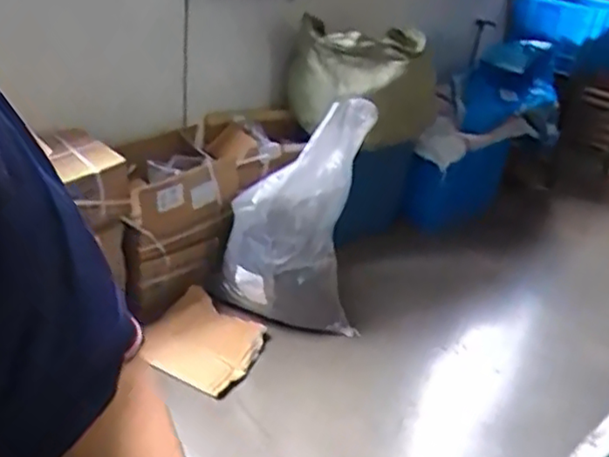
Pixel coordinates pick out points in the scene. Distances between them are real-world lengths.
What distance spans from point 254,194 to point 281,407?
0.576 metres

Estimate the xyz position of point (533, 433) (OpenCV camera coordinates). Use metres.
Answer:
(0.572, 0.513, 1.623)

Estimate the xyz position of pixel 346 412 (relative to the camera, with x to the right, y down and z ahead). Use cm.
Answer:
(10.4, 45.6, 160.4)

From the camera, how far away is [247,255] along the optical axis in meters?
1.828

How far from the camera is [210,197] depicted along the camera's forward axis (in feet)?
6.156

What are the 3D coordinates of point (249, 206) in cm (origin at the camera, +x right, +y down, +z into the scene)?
(-15.5, -6.3, 184.3)

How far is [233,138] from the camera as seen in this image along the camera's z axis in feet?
6.794

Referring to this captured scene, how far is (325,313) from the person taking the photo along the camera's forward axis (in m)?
1.887

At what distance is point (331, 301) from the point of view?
193.7cm

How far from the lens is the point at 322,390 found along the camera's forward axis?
1.670 m

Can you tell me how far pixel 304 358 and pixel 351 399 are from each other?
0.650ft

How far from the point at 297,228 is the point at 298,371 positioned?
38.9 cm

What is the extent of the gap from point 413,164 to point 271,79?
0.723 meters

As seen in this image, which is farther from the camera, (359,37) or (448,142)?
(448,142)

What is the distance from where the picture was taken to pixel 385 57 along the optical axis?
194.9 centimetres

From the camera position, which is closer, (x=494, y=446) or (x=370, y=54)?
(x=494, y=446)

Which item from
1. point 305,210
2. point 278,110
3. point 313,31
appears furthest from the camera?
point 278,110

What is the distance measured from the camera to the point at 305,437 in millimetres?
1553

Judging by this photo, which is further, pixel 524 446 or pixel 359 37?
pixel 359 37

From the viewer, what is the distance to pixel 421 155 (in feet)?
8.456

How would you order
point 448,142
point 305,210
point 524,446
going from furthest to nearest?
point 448,142 → point 305,210 → point 524,446

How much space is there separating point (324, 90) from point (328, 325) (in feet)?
2.427

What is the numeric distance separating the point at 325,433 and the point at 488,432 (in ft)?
1.376
